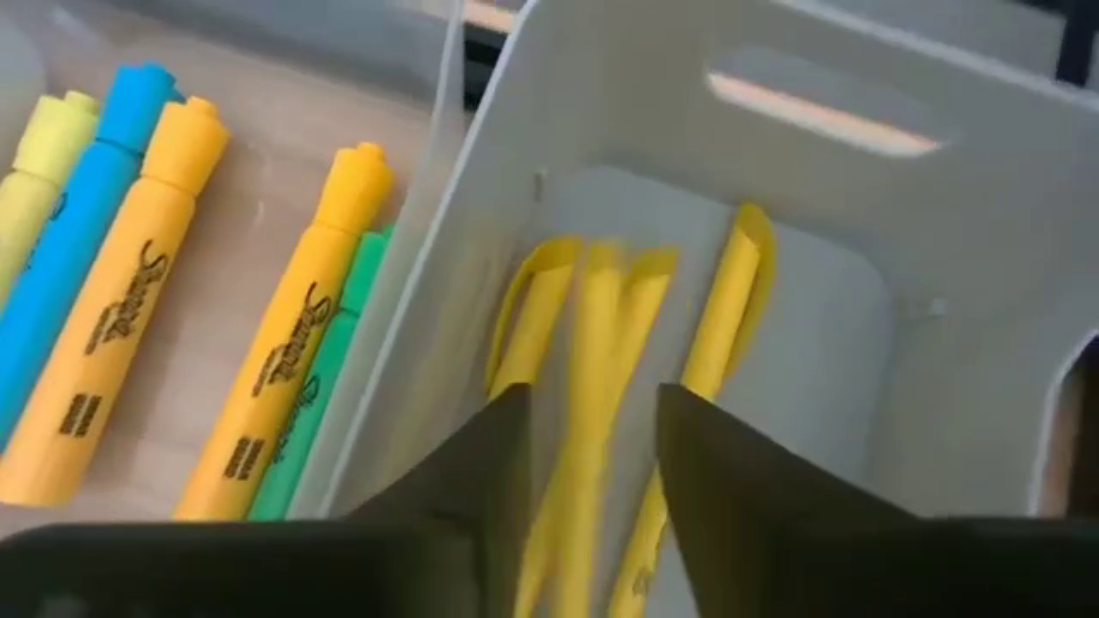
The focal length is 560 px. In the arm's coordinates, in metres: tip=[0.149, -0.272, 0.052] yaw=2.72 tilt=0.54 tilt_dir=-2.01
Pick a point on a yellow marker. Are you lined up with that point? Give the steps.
Yellow marker: pixel (591, 404)
Spot straight below the gripper: (579, 410)
Gap right in the image ≈ 0.004 m
Gap up in the image ≈ 0.002 m
Image right, in the arm's axes = (cos(yaw), sin(yaw)) = (cos(2.72), sin(2.72)) = (-0.912, 0.409)
Image up, in the arm's axes = (-sin(yaw), cos(yaw)) = (-0.409, -0.912)
Move = gap right × image right + gap up × image up = 0.004 × (-0.912, 0.409) + 0.002 × (-0.409, -0.912) = (-0.004, 0.000) m
Goal = tip + move = (0.149, -0.272) + (-0.004, 0.000) = (0.145, -0.272) m
Distance to move = √((-0.004)² + 0.000²) = 0.004 m
Lined up (within 0.02 m)? 0.004 < 0.02, so yes
